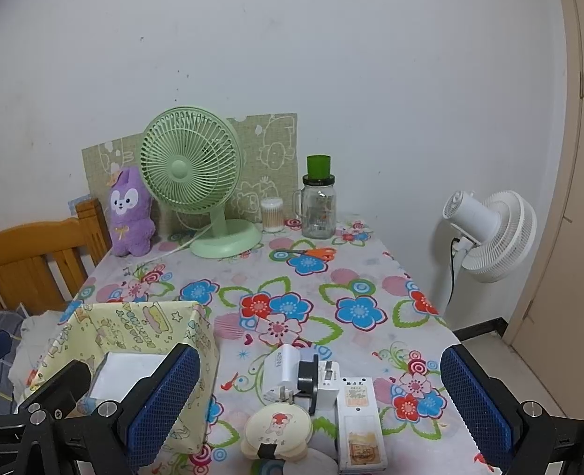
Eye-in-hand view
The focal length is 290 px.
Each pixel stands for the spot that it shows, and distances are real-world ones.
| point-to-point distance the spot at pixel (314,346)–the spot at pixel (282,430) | 5.5 in |
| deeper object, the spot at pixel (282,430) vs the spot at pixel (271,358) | The spot at pixel (271,358) |
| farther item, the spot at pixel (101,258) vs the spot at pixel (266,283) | The spot at pixel (101,258) |
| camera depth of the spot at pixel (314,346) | 14.5 in |
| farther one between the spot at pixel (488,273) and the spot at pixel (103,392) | The spot at pixel (488,273) |
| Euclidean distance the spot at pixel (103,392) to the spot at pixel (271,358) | 9.7 in |
